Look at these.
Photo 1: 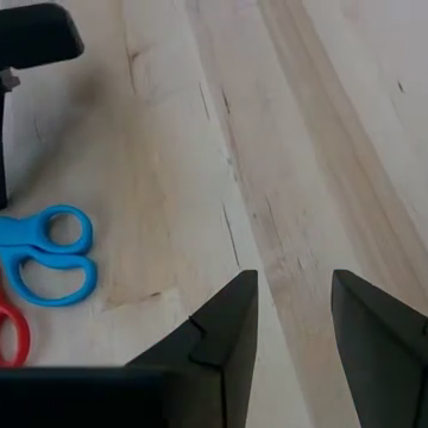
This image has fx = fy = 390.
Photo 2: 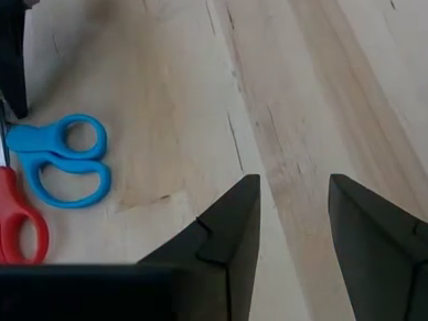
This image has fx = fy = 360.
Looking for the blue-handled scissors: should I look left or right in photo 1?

left

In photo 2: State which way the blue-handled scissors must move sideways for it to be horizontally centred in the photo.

right

